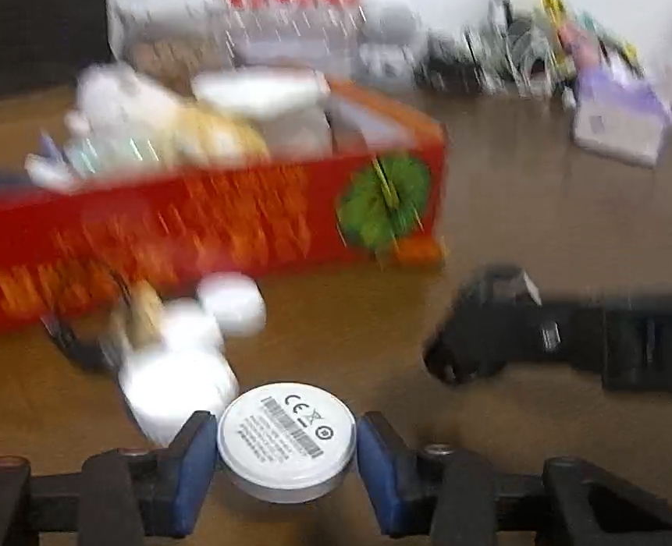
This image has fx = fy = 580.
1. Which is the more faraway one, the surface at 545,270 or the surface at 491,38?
surface at 491,38
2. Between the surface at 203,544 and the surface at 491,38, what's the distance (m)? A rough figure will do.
0.81
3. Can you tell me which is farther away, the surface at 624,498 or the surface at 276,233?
surface at 276,233
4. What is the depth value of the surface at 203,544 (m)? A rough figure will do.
0.17
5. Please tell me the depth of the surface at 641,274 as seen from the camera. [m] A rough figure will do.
0.34
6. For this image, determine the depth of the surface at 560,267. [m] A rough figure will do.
0.34
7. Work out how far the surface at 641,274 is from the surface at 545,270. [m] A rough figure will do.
0.07
